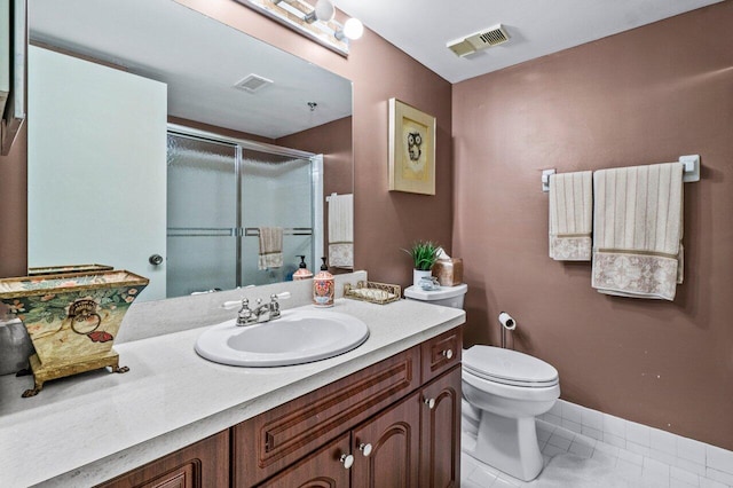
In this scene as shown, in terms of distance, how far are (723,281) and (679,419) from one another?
0.73m

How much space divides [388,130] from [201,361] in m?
1.53

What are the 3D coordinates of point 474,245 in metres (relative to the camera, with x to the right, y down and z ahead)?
(0.76, 0.01, 2.45)

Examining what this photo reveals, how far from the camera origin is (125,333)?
1.02 meters

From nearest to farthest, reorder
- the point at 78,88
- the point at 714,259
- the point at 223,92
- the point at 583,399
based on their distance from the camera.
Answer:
the point at 78,88 → the point at 223,92 → the point at 714,259 → the point at 583,399

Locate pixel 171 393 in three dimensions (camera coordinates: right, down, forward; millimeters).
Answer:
(-398, 305, 714)

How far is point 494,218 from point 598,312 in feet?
2.67

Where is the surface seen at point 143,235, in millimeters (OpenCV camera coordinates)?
(-681, -26, 1070)

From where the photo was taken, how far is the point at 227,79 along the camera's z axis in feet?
4.23

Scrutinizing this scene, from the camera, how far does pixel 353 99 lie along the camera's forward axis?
1.74m

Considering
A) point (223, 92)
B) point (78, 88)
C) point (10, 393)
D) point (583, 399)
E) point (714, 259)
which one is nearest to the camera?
point (10, 393)

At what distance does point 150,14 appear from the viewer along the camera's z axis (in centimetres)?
109

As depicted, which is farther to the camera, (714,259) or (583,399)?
(583,399)

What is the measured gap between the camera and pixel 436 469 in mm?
1298

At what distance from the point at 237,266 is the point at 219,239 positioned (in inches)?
4.9

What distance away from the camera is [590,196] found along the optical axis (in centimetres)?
192

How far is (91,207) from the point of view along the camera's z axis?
98 cm

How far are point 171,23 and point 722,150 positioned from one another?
2.39 m

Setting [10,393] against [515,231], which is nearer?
[10,393]

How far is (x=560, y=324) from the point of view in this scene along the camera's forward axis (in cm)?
212

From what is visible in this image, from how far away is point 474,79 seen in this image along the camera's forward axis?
95.3 inches

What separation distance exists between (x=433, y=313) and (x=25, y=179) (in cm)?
131

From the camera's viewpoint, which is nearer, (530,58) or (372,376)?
(372,376)
